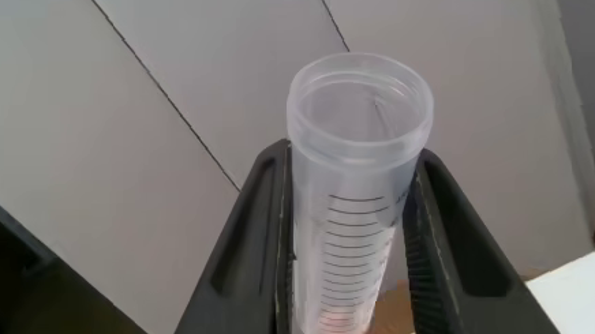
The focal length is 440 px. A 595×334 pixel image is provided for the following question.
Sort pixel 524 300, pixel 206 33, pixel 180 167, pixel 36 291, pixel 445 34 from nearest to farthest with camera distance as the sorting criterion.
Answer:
pixel 524 300
pixel 445 34
pixel 206 33
pixel 180 167
pixel 36 291

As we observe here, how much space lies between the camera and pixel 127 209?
3.318 feet

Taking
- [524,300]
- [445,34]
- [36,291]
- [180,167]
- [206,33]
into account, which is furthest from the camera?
[36,291]

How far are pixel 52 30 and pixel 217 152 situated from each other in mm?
416

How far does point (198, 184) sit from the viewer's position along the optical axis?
106.1 centimetres

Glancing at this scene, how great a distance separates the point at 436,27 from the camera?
2.677 feet

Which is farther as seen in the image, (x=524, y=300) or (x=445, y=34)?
(x=445, y=34)

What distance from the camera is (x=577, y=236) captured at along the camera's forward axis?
98.1 centimetres

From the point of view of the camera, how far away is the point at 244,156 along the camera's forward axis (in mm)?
1071

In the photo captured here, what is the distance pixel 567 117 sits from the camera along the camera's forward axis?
0.792 metres

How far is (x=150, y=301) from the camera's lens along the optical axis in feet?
3.596

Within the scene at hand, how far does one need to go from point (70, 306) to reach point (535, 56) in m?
2.843

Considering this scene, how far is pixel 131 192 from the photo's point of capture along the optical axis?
3.292ft

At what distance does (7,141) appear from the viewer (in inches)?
34.45

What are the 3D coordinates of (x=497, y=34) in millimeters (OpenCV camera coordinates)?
(345, -228, 757)

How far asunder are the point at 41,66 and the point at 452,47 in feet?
2.585

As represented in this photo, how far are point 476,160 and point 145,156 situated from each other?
2.430ft

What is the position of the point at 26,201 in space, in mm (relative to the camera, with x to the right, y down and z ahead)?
(-569, 72, 924)

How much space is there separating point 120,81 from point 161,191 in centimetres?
26.4

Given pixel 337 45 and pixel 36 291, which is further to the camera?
pixel 36 291

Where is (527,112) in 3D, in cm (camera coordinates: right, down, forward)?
(43.2, -10.2, 82.3)

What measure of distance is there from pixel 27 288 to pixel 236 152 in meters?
2.745

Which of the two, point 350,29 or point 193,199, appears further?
point 193,199
